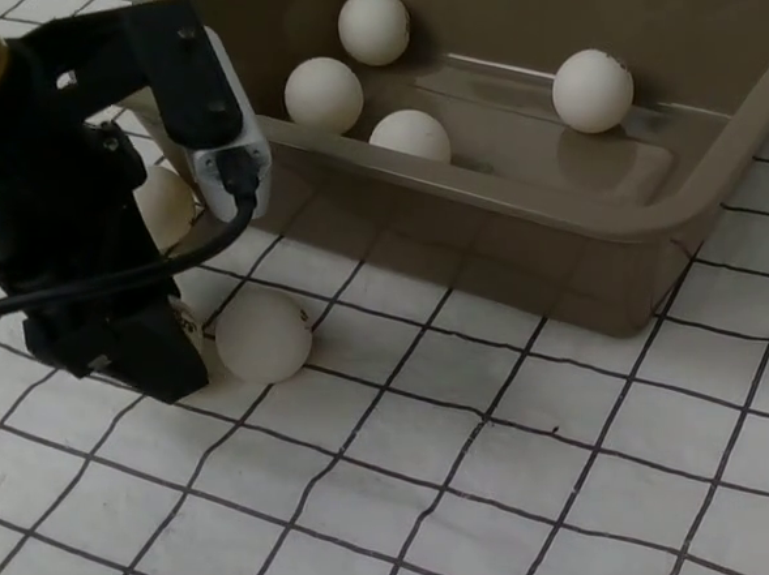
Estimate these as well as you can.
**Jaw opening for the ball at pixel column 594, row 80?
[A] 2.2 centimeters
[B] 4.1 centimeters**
[B]

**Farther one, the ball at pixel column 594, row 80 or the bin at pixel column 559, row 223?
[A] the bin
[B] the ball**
[B]

